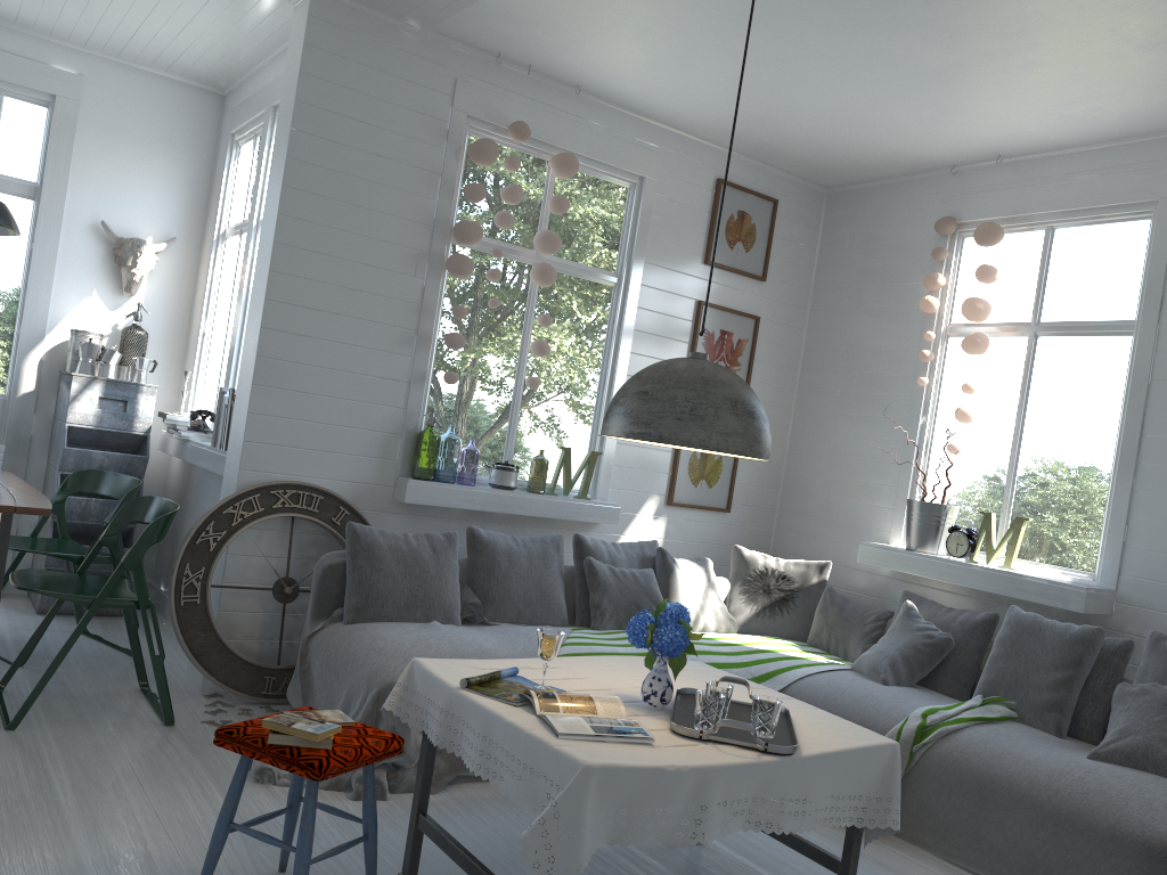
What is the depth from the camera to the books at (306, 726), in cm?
298.2
